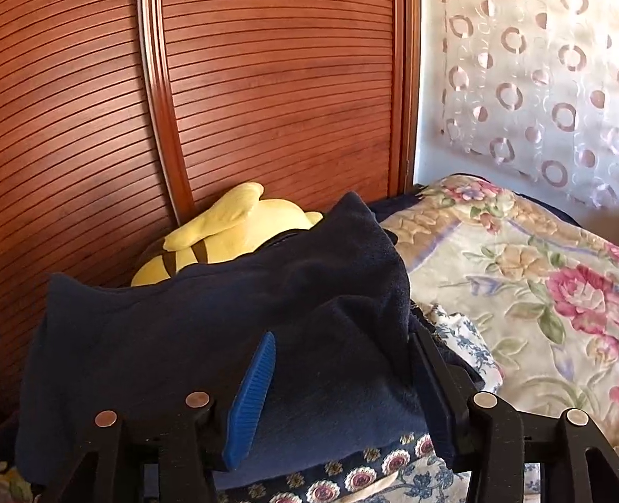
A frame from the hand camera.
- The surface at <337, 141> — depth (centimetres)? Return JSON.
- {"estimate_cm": 84}
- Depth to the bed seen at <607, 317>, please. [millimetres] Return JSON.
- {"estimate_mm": 547}
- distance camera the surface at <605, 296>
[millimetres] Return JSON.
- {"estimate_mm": 602}
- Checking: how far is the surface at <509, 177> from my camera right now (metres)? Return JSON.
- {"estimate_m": 1.49}
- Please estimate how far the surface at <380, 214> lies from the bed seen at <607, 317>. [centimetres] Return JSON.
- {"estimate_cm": 71}
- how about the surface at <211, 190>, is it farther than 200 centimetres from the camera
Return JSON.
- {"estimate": false}
